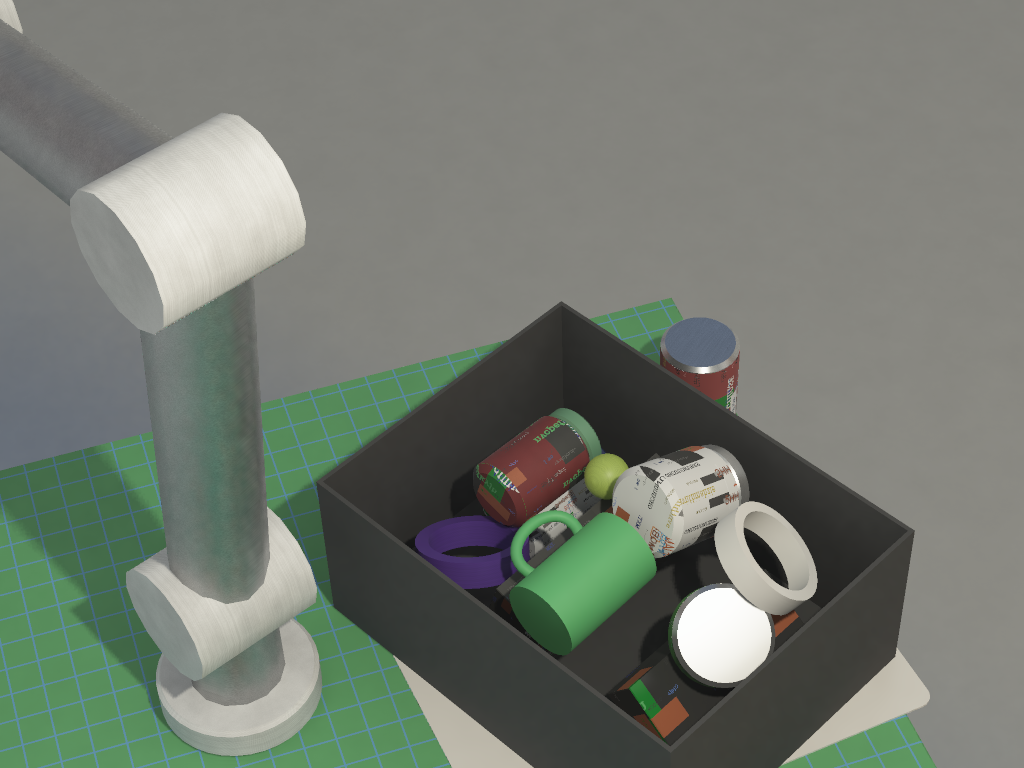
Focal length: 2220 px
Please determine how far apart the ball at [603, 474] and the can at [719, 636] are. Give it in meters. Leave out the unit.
0.18

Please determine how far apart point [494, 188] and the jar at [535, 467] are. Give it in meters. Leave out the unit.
1.70

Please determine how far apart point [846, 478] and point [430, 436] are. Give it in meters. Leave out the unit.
1.27

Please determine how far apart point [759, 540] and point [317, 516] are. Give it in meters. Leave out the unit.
0.41

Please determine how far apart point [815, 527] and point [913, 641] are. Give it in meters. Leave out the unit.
1.06

